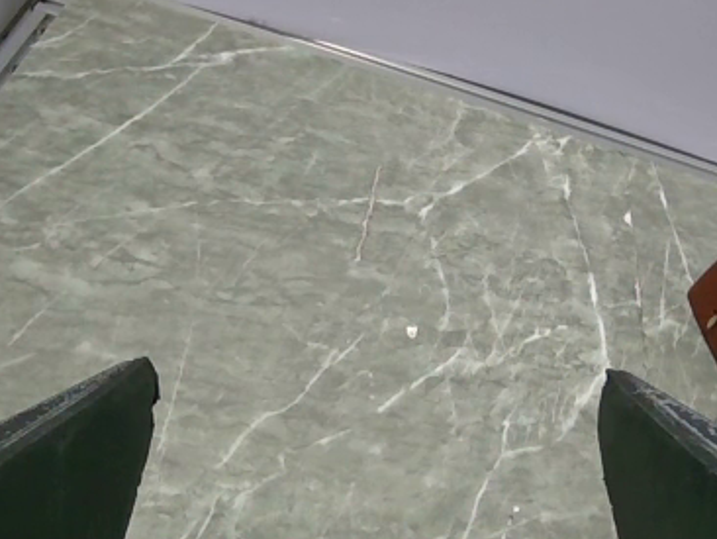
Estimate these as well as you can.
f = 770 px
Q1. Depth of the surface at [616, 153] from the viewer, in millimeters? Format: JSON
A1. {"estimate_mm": 709}

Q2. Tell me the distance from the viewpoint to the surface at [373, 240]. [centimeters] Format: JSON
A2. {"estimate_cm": 56.5}

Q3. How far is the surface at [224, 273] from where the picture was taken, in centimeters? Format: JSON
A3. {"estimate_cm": 51.3}

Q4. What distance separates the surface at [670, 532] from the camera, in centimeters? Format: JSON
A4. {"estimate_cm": 10.4}

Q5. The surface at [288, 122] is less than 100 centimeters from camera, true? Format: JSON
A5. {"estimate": true}

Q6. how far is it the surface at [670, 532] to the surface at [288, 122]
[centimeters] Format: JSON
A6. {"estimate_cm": 55.1}

